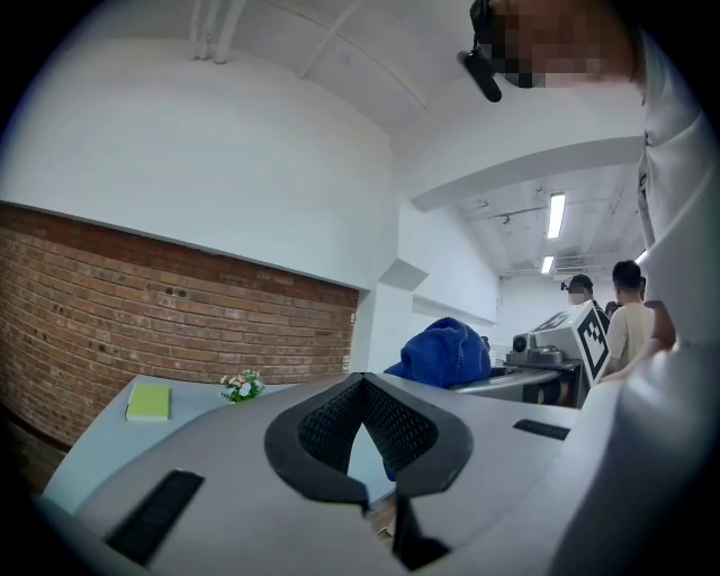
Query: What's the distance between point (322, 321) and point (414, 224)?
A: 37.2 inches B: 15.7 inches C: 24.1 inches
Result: A
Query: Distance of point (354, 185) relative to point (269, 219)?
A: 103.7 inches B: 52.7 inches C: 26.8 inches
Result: C
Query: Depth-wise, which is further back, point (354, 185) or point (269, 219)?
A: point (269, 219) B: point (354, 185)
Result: B
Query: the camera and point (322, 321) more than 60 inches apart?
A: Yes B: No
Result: B
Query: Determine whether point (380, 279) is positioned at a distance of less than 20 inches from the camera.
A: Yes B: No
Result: B
